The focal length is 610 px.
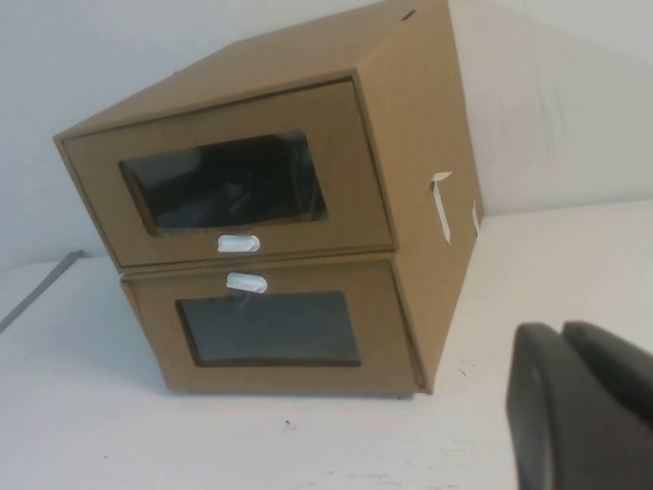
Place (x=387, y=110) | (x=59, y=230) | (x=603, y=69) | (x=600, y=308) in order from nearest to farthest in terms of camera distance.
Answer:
1. (x=387, y=110)
2. (x=600, y=308)
3. (x=603, y=69)
4. (x=59, y=230)

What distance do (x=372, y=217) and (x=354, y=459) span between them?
0.658ft

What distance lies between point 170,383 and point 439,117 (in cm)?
40.1

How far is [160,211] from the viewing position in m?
0.570

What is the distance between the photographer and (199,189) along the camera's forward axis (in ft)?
1.786

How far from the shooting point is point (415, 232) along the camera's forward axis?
54.0 cm

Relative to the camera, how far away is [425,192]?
575 millimetres

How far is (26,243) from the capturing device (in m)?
1.188

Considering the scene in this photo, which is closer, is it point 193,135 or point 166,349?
point 193,135

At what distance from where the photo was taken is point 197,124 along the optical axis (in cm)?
49.5

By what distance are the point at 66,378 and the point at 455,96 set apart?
588 mm

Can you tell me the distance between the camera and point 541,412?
2.95 inches

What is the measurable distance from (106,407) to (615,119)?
671mm

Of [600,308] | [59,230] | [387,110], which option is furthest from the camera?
[59,230]

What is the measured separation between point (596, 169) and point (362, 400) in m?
0.431

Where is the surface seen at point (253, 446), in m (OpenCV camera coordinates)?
(-0.059, 0.177, 0.562)

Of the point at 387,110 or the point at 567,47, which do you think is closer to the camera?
the point at 387,110

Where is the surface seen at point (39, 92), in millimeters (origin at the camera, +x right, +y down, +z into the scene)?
(-437, -250, 974)

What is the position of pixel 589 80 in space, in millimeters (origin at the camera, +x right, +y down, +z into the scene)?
(312, -198, 717)

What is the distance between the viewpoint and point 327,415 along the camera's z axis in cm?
57.1

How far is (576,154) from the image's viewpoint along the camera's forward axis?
0.765 meters

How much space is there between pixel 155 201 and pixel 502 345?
0.352 metres

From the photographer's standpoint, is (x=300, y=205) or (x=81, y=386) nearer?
(x=300, y=205)
